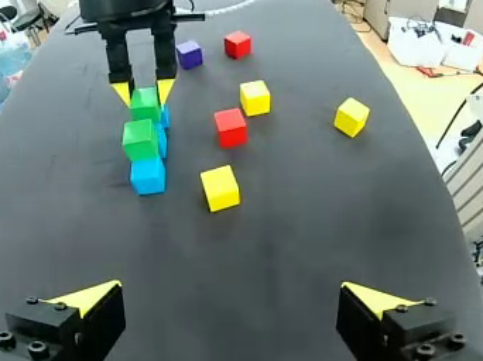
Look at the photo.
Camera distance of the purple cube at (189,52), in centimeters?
The depth is 41.3 cm.
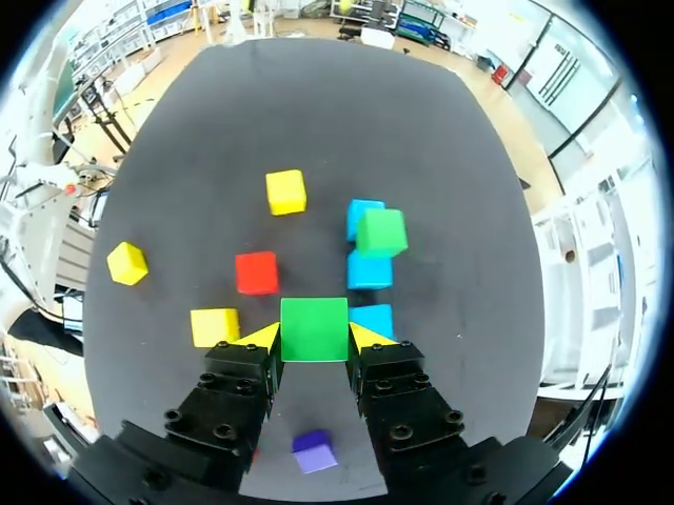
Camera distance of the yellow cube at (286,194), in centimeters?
The depth is 18.8 cm.
